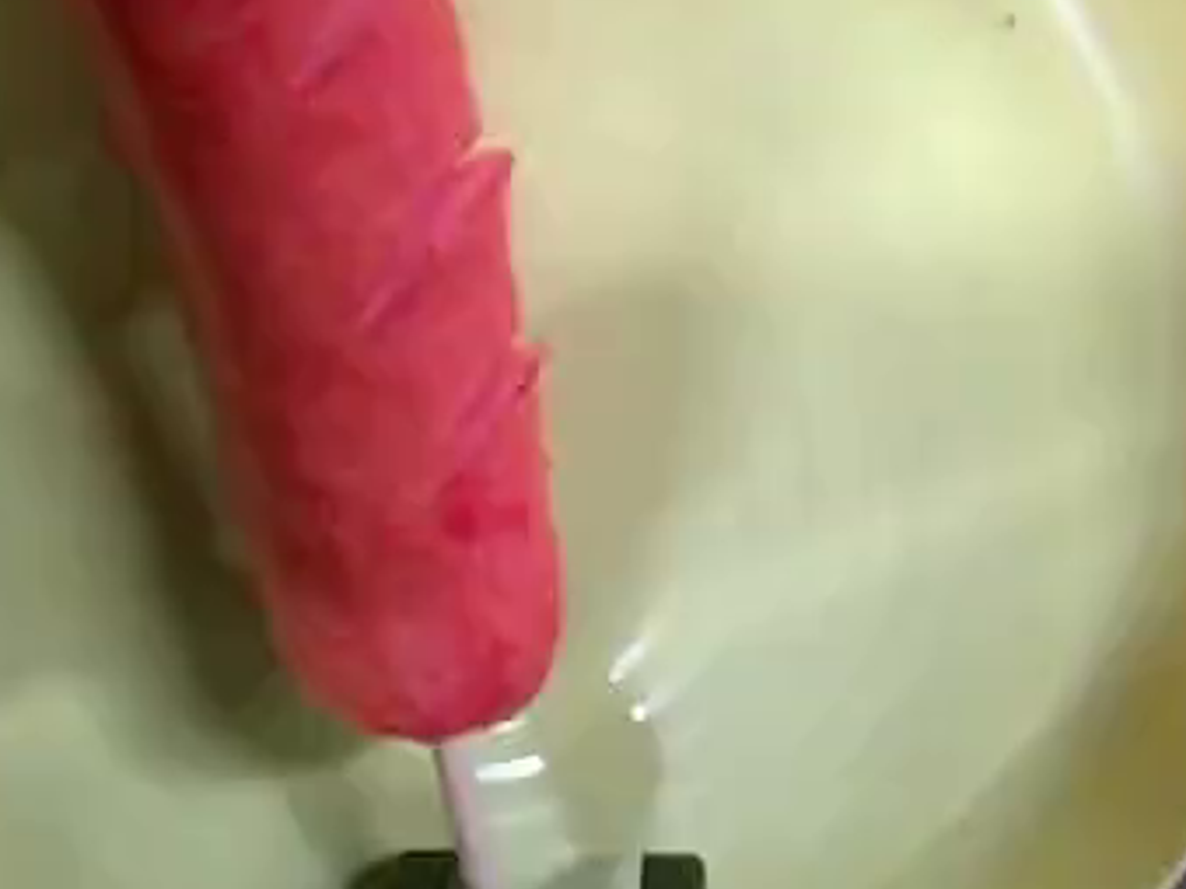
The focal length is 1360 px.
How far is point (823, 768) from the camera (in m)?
0.157
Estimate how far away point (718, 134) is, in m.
0.127
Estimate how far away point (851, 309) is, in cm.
13.7
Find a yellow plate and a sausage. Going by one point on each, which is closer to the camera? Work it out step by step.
Yellow plate: pixel (970, 264), depth ≈ 13.6 cm
Sausage: pixel (278, 155), depth ≈ 9.3 cm
Depths: 9.3 < 13.6
Answer: sausage
